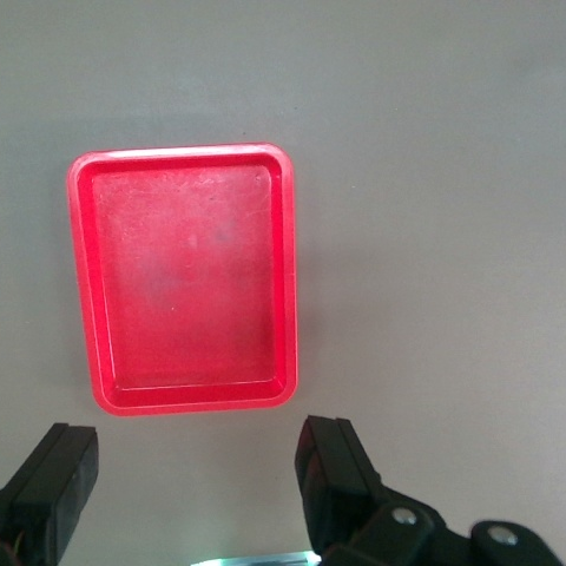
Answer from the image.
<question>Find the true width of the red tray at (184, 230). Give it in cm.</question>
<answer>26.4 cm</answer>
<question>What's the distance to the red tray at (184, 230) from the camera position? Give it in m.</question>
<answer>0.569 m</answer>
